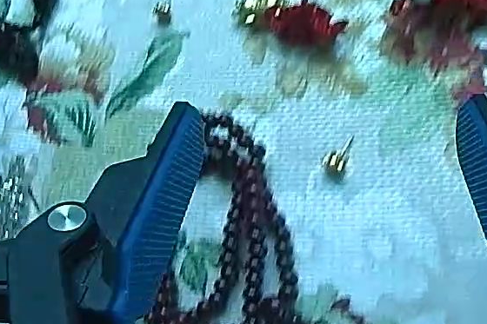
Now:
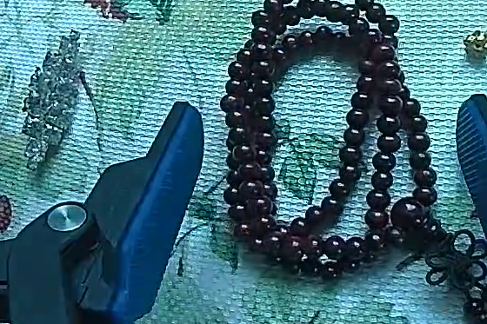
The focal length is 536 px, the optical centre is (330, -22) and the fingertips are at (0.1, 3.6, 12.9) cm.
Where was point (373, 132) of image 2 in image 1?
[245, 241]
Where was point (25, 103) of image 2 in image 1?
out of view
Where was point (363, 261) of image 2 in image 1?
out of view
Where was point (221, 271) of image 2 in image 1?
out of view
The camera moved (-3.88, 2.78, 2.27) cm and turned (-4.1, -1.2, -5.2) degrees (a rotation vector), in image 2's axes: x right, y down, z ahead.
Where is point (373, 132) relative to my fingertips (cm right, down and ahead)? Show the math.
In image 1: (245, 241)
Lens distortion: too large to triangulate
Estimated depth ≈ 13.0 cm
Right of the camera = (x − centre x) × depth ÷ focal length = (373 − 330) × 13.0 ÷ 536 = 1.0 cm
Down from the camera = (y − centre y) × depth ÷ focal length = (132 − (-22)) × 13.0 ÷ 536 = 3.7 cm
Offset = (right, down, depth) − fingertips = (1.0, 3.7, 13.0) − (0.1, 3.6, 12.9) = (0.9, 0.1, 0.1) cm
Would closing now pinch that exact spot? yes
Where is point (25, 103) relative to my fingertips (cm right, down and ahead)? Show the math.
In image 1: out of view, so can't triangulate
Estimated depth ≈ 13.7 cm
Right of the camera ≈ -9.0 cm
Down from the camera ≈ 3.7 cm
Offset = (right, down, depth) − fingertips = (-9.0, 3.7, 13.7) − (0.1, 3.6, 12.9) = (-9.1, 0.1, 0.8) cm
Would closing now pinch that exact spot? no
